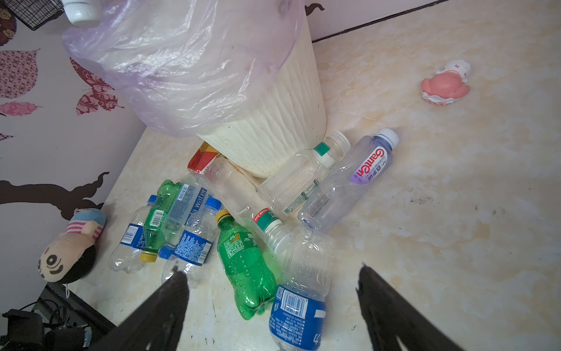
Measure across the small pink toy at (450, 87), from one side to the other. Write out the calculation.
Real size ≈ 5.6 cm
Opposite edges: (438, 69), (459, 99)
Size in pixels = √((459 − 438)² + (99 − 69)²) = 37 px
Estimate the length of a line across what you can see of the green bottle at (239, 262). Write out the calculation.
Real size ≈ 5.8 cm
Opposite edges: (224, 268), (262, 255)
Size in pixels = √((262 − 224)² + (268 − 255)²) = 40 px
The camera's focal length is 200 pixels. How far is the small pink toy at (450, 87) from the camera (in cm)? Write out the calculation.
Depth = focal length × real size ÷ size in pixels = 200 × 5.6 ÷ 37 = 30.3 cm
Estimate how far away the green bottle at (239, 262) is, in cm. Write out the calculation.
Depth = focal length × real size ÷ size in pixels = 200 × 5.8 ÷ 40 = 29.0 cm
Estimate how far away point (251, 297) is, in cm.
26.3
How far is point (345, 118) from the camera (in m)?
0.388
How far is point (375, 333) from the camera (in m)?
0.087
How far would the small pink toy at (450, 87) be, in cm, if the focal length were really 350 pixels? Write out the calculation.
Depth = focal length × real size ÷ size in pixels = 350 × 5.6 ÷ 37 = 53.0 cm
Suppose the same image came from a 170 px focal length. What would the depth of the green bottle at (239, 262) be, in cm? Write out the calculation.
Depth = focal length × real size ÷ size in pixels = 170 × 5.8 ÷ 40 = 24.6 cm
